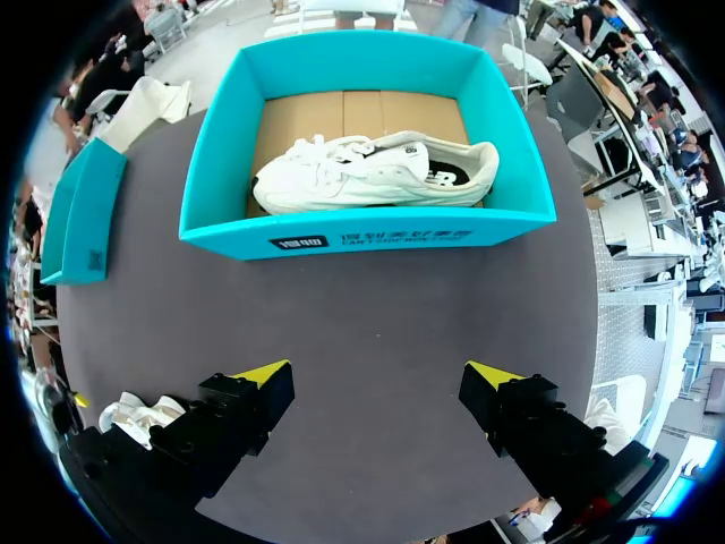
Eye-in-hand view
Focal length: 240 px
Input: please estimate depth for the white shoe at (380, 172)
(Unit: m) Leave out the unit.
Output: 0.209
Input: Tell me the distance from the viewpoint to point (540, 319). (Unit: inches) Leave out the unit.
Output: 13.2
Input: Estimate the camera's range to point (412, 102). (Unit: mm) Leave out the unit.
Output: 332
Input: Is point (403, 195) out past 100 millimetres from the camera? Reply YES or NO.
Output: YES
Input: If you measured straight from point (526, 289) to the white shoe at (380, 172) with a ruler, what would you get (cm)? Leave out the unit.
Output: 29.3
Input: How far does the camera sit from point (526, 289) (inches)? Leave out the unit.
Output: 13.2
